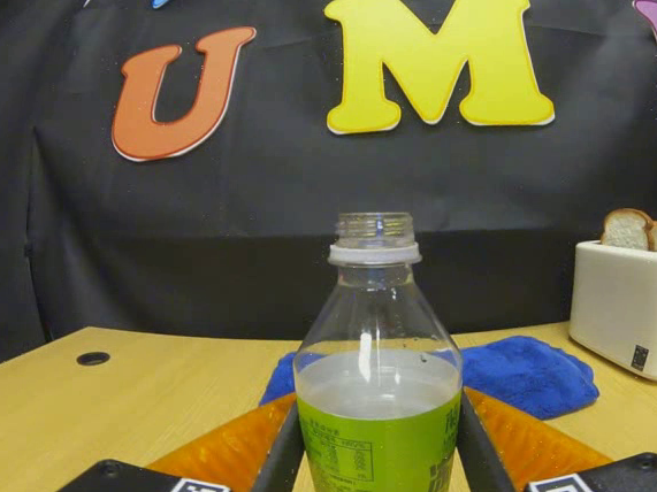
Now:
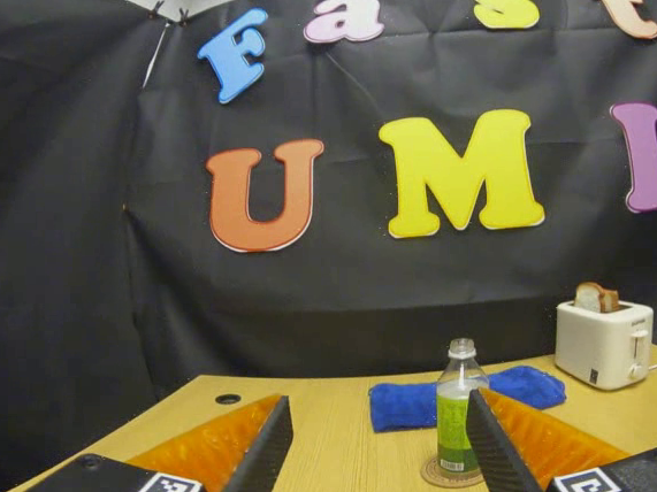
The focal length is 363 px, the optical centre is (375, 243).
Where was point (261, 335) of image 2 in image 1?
[156, 276]
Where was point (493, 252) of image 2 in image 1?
[478, 160]
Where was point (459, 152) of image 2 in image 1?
[432, 28]
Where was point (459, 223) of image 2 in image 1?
[430, 115]
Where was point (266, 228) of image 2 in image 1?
[171, 128]
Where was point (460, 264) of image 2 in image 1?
[430, 175]
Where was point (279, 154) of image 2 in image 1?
[201, 46]
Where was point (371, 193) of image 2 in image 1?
[308, 80]
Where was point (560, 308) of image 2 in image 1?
[582, 248]
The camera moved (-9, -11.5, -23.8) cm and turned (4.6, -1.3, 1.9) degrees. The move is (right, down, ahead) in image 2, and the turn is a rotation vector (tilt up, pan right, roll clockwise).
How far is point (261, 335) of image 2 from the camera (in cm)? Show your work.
Same point in image 1: (156, 276)
Lens distortion: too large to triangulate
Estimated depth: about 74.9 cm
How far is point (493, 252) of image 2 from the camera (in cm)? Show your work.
Same point in image 1: (478, 160)
Lens distortion: too large to triangulate
Estimated depth: about 69.9 cm
